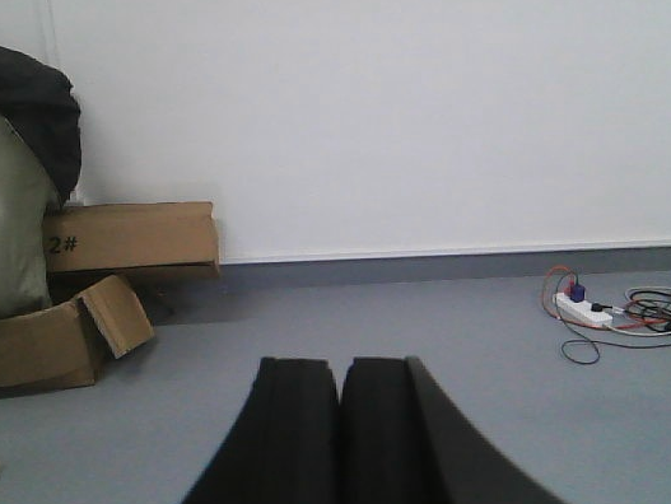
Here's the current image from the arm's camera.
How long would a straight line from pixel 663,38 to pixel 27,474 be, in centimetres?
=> around 218.1 centimetres
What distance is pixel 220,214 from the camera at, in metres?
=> around 2.131 metres
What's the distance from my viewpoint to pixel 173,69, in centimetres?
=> around 193.4 centimetres
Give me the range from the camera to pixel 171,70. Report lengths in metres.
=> around 1.935 metres
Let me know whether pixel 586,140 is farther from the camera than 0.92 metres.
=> yes
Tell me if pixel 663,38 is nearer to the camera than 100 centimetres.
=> no
